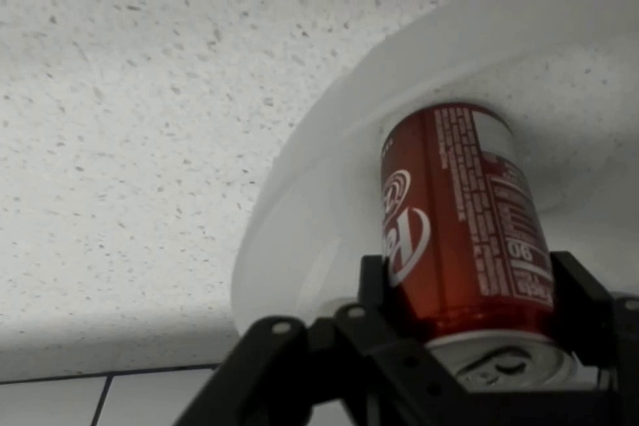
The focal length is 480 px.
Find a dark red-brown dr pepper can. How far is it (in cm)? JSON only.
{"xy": [468, 266], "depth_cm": 13.7}
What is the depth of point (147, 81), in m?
0.182
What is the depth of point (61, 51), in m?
0.171
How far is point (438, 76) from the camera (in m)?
0.085
